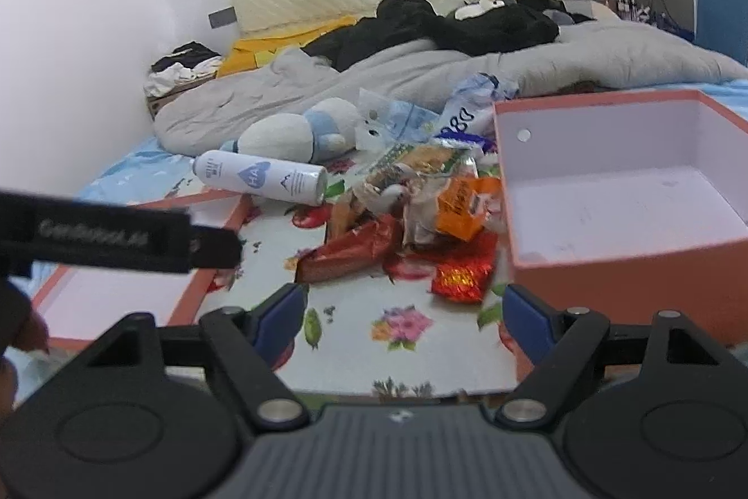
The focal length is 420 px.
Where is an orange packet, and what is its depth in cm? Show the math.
Position in the image: (463, 201)
Opposite edges: (442, 190), (487, 214)
Size in pixels = √((487 - 442)² + (214 - 190)²) = 51 px
Physical size ≈ 5.6 cm
Depth = focal length · physical size / size in pixels = 420 · 5.6 / 51 = 46.1 cm
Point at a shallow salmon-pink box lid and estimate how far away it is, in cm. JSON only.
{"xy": [644, 201], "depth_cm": 46.7}
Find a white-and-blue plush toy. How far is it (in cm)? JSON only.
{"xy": [316, 135], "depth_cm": 68.2}
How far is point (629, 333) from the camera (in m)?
0.080
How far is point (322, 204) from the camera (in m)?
0.610
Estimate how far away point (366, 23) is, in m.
1.186
